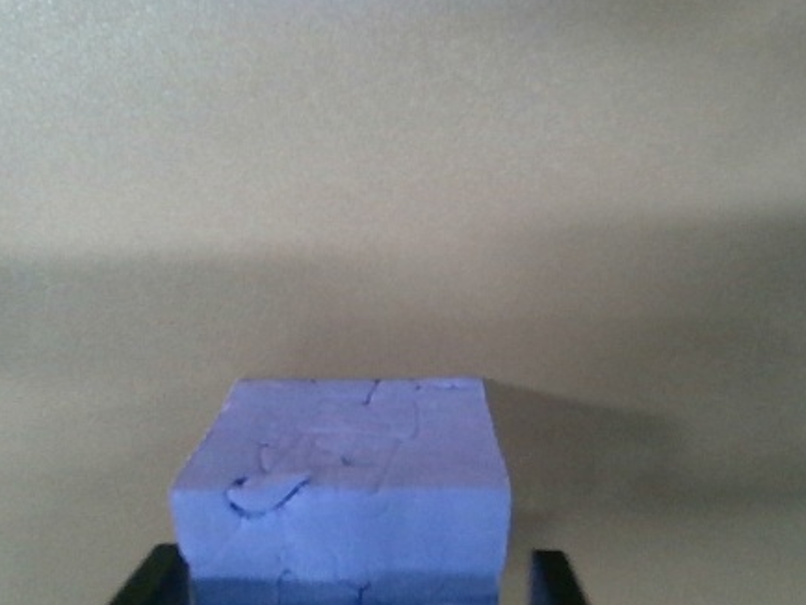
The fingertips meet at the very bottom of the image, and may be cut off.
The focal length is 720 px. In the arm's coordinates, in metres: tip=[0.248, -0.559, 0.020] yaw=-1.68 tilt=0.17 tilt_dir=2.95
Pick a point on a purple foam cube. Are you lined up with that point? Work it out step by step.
Purple foam cube: at (344, 561)
Spot straight below the gripper: (359, 599)
Gap right in the picture: about 0.000 m
Gap up in the picture: about 0.028 m
Picture right, in the arm's axes = (cos(yaw), sin(yaw)) = (cos(-1.68), sin(-1.68)) = (-0.109, -0.994)
Picture up, in the arm's axes = (-sin(yaw), cos(yaw)) = (0.994, -0.109)
Move = gap right * picture right + gap up * picture up = 0.000 * (-0.109, -0.994) + 0.028 * (0.994, -0.109) = (0.028, -0.003) m
Goal = tip + move = (0.248, -0.559) + (0.028, -0.003) = (0.276, -0.562) m
Length of the move = sqrt(0.028^2 + (-0.003)^2) = 0.028 m
Lined up (within 0.02 m)? 0.028 >= 0.02, so no
